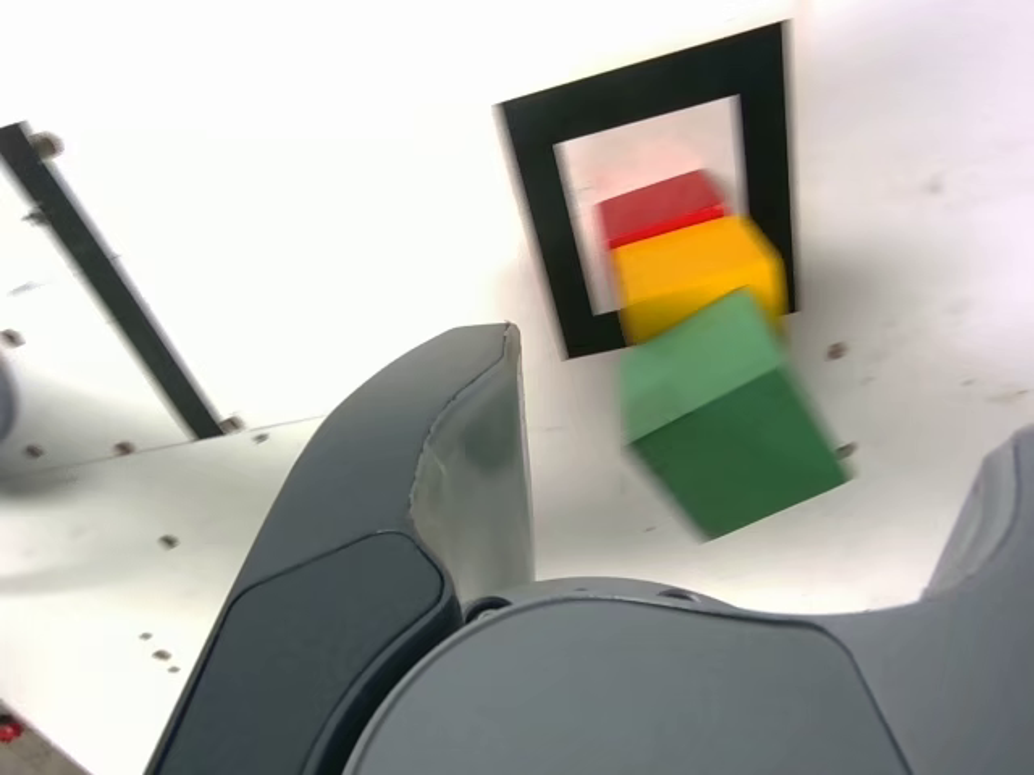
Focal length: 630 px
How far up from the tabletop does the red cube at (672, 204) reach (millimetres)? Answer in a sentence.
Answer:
As it sits, the red cube at (672, 204) is 40 millimetres tall.
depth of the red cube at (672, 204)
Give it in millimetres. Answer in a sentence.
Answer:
The scene depth at the red cube at (672, 204) is 208 millimetres.
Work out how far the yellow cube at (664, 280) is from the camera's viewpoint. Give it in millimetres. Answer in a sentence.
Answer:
From where the picture was taken, the yellow cube at (664, 280) is about 171 millimetres away.
